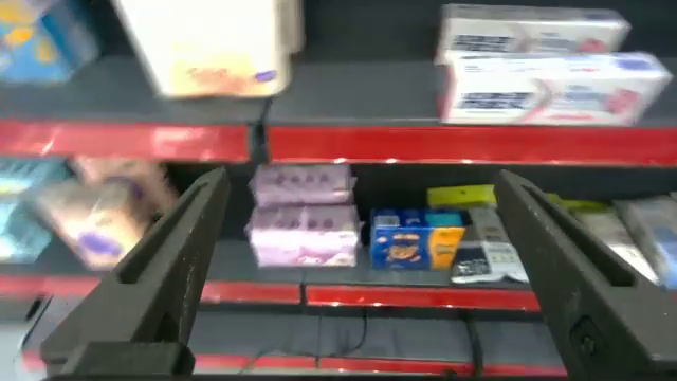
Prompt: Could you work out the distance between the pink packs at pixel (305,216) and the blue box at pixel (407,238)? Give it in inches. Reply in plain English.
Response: I get 7.7 inches.

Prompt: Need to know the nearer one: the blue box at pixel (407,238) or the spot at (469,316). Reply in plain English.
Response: the blue box at pixel (407,238)

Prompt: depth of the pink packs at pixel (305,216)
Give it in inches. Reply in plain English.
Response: Somewhere near 26.1 inches.

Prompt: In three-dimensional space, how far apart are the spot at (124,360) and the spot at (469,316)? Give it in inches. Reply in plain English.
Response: Estimated: 42.5 inches.

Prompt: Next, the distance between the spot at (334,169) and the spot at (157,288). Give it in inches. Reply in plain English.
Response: Close to 25.6 inches.

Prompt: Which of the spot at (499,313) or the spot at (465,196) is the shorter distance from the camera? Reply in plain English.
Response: Should be the spot at (465,196).

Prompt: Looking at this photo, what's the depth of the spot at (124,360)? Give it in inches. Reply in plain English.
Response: I'd say 2.4 inches.

